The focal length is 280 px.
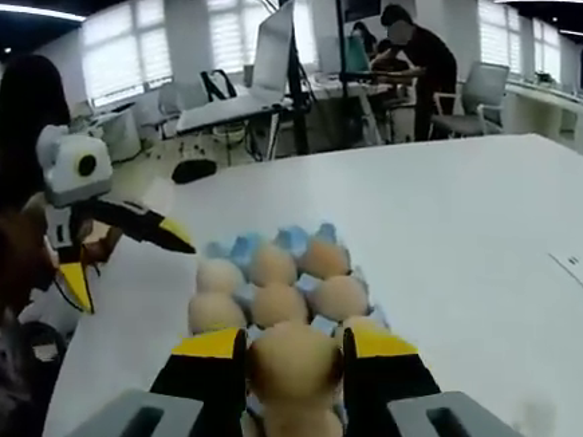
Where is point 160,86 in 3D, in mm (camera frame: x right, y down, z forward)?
(-2005, -1964, 3617)

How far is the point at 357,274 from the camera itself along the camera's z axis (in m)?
0.24

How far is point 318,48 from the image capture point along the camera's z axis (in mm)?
3587

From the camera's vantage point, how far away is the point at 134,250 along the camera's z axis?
36.7cm

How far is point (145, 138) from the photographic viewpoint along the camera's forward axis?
378.2 centimetres

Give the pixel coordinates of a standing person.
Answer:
(416,54)

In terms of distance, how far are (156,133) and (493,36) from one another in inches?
235.20

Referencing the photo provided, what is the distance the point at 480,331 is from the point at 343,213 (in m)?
0.25

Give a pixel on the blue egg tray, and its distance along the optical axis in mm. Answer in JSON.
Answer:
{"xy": [292, 240], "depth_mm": 295}

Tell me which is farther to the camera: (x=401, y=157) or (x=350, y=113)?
(x=350, y=113)

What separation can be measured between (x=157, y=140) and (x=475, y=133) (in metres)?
4.02

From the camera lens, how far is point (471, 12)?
2.68 metres

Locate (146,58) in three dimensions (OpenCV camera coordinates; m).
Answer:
(-2.238, -2.405, 3.407)

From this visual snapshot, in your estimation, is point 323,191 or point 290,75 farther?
point 290,75

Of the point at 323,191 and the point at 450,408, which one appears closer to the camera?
the point at 450,408

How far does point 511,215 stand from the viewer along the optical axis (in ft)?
1.11

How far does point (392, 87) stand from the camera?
77.18 inches

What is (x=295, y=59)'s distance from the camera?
26.99 inches

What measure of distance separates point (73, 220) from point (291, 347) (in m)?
0.26
